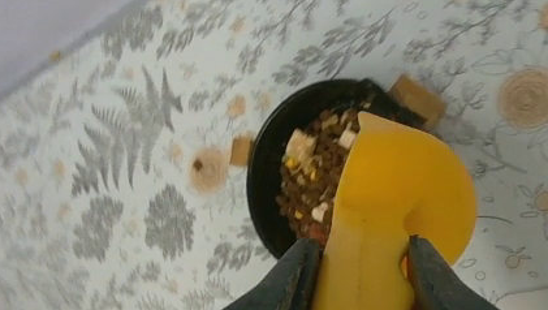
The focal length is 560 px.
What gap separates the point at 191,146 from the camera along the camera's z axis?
1.631 feet

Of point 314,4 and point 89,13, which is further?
point 89,13

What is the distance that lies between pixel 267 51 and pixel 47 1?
0.235 metres

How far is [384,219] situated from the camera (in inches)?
6.15

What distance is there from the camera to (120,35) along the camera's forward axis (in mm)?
573

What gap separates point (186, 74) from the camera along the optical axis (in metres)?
0.514

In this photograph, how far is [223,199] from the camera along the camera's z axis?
18.44 inches

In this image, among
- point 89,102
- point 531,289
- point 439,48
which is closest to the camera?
point 531,289

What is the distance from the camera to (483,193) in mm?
345

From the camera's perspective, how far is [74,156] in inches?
23.02

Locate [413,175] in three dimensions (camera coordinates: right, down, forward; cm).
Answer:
(4.4, 0.6, 17.4)

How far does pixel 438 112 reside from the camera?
1.183 ft

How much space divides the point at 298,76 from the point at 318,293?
1.120 ft

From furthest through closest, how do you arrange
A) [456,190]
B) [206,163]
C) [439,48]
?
[206,163] → [439,48] → [456,190]

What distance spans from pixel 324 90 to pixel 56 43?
368mm

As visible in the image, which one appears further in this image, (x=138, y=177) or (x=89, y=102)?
(x=89, y=102)

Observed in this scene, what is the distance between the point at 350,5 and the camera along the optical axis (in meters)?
0.426

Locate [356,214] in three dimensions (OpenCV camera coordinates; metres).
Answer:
(0.024, 0.017, 0.161)

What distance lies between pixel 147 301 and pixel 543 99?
0.359 m

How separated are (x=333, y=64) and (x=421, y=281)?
334mm

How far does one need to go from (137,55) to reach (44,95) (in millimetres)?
133

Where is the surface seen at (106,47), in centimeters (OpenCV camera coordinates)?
(-15.9, -10.3, 58.4)
